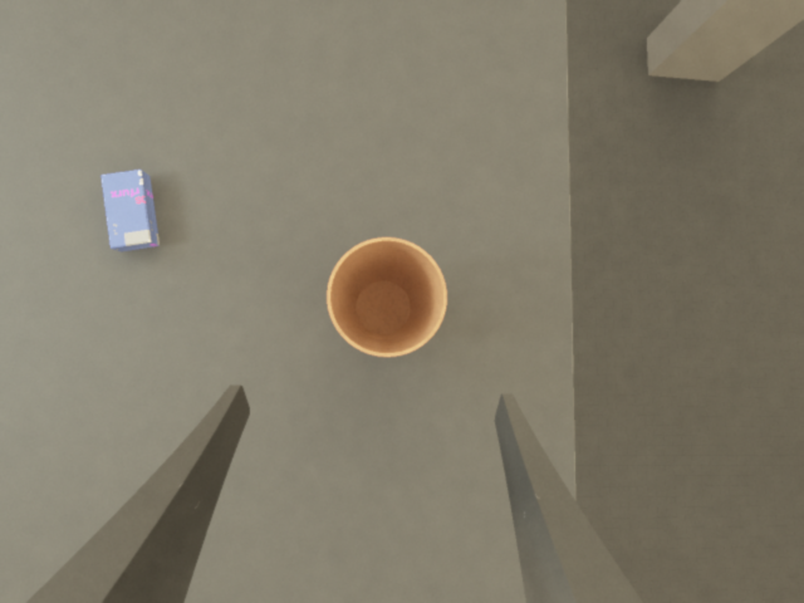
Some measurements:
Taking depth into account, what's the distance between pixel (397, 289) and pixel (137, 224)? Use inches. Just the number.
7.7
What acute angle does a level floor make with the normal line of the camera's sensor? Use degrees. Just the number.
83
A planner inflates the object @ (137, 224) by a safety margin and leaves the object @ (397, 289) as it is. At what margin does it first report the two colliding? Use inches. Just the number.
5.8
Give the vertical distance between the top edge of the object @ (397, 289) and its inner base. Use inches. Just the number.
3.1
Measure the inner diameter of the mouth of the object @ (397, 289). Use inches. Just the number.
2.5
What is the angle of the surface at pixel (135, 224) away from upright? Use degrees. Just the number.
90
